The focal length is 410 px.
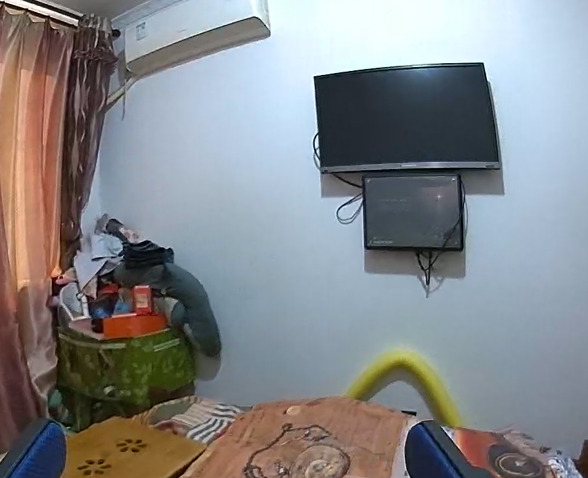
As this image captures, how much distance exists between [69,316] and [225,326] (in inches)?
30.04

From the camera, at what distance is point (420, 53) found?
159.3 centimetres

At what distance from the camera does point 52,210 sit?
1.881 metres

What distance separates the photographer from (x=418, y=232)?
1515 mm

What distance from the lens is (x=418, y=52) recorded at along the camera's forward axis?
1.597m

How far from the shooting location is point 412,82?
1.535 meters

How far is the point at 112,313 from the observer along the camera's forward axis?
5.599ft

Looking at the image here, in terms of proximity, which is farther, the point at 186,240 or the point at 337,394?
the point at 186,240

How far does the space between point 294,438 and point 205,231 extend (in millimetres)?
1305

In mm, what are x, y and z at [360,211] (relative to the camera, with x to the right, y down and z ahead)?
(277, -119, 1685)

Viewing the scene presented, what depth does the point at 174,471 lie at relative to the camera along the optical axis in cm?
76.5

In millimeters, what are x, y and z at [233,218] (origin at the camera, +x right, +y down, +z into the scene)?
(-282, -98, 1906)

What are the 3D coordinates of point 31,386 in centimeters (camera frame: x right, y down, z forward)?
(-118.8, 63.5, 147.3)

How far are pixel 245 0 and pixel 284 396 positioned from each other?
1.908 m

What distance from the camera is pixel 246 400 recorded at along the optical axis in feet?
6.074

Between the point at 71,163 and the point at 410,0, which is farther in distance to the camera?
the point at 71,163

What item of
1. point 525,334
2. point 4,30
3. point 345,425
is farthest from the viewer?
point 4,30

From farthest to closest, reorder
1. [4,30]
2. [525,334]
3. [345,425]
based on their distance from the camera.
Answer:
[4,30] > [525,334] > [345,425]

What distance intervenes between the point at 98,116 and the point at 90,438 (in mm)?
1921

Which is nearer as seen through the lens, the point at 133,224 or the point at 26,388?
the point at 26,388

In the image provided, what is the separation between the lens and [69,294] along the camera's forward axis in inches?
70.97

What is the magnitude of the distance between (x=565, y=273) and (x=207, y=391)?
1780 mm

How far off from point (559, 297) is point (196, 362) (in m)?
1.734
